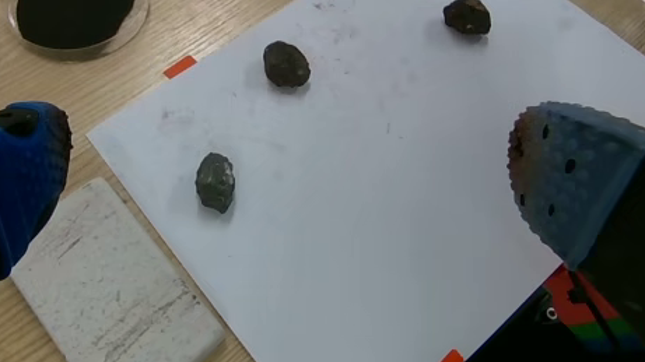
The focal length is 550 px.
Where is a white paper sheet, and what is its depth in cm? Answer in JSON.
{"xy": [371, 252], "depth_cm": 27.8}
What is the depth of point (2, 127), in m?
0.10
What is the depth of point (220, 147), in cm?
30.1
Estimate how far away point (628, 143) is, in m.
0.08
